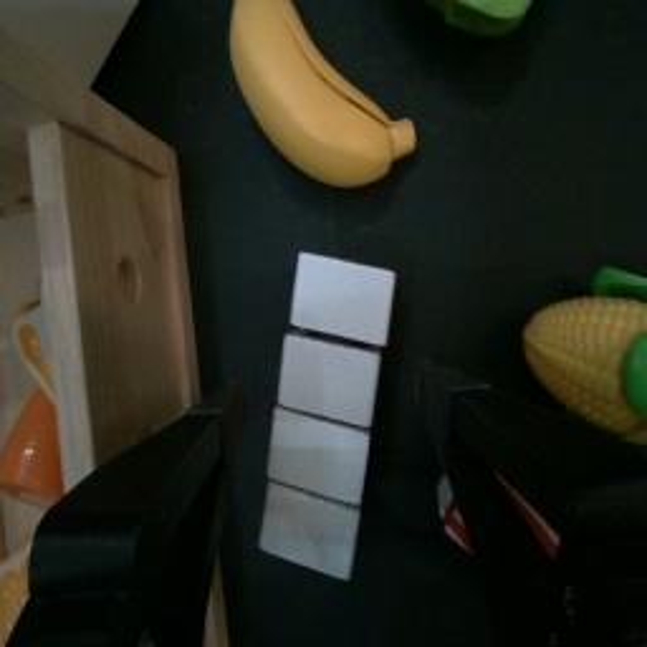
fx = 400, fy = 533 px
Please tell me the depth of the segmented white block near (324, 415) as seen from the camera. Answer in inches. Number only. Answer: 6.5
For the log: distance between the point at (355, 165) and the segmented white block near (324, 415)? Answer in inches. Number only. Answer: 3.1
What's the range from the camera to the banana near (317, 97)? Answer in inches. Number only. Answer: 6.1
what is distance of the point at (329, 193) to the camera
Answer in inches. Number only. Answer: 7.2
The point at (208, 259): less than 5 inches from camera? Return a boolean. Answer: false
